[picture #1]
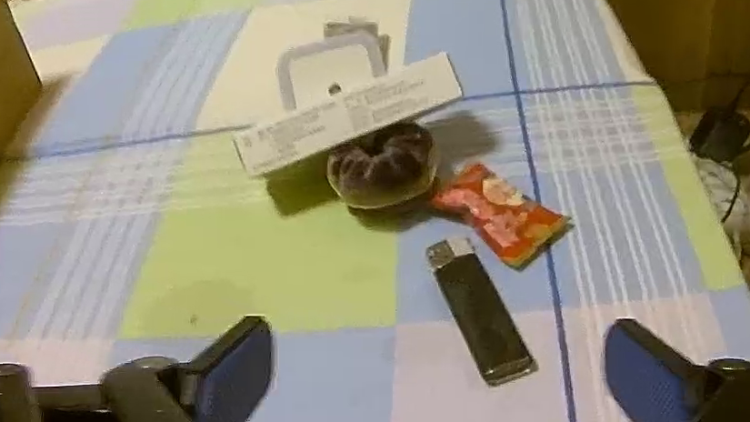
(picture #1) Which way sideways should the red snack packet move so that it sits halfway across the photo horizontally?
left
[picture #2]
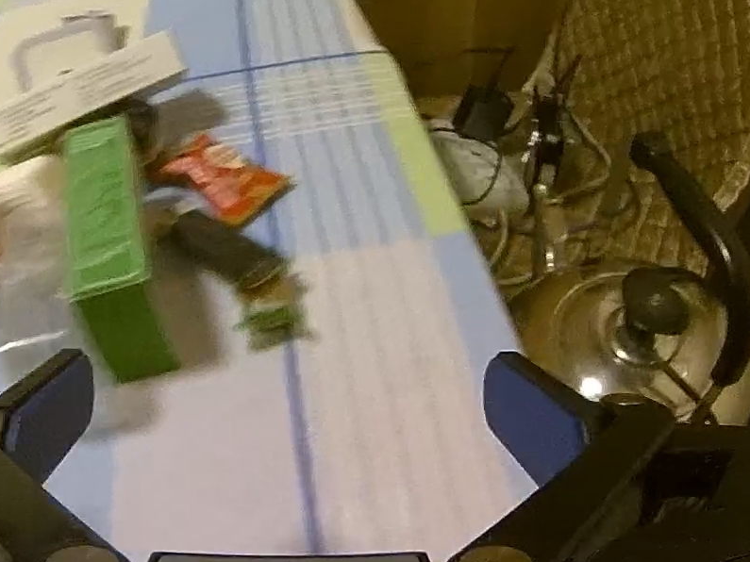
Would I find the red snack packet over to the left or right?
left
